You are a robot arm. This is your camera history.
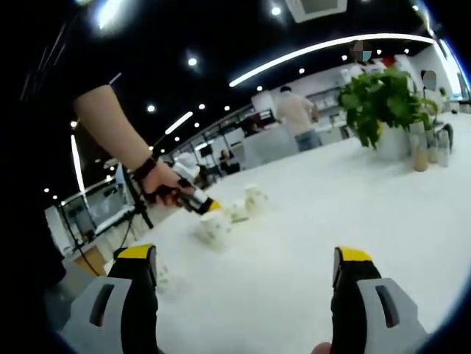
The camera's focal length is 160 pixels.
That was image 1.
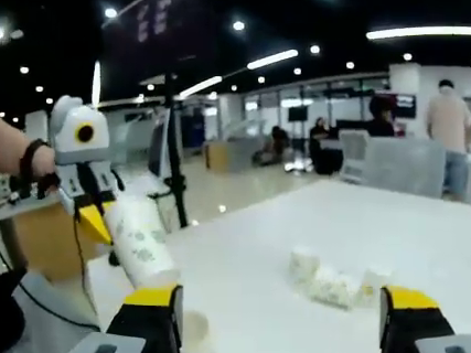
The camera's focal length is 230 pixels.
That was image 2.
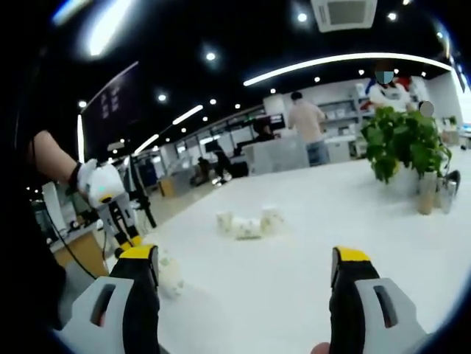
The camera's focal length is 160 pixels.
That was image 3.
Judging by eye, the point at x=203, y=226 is 605 mm from the camera.
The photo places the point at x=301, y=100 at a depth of 2206 mm.
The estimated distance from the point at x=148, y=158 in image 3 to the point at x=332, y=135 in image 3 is 6453 mm.
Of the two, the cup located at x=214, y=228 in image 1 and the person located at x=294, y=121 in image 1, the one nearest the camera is the cup.
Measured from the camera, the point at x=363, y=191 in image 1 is 290 mm away.
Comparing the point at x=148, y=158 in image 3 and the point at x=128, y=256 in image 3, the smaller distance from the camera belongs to the point at x=128, y=256 in image 3.
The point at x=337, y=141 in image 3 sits 2343 mm from the camera.
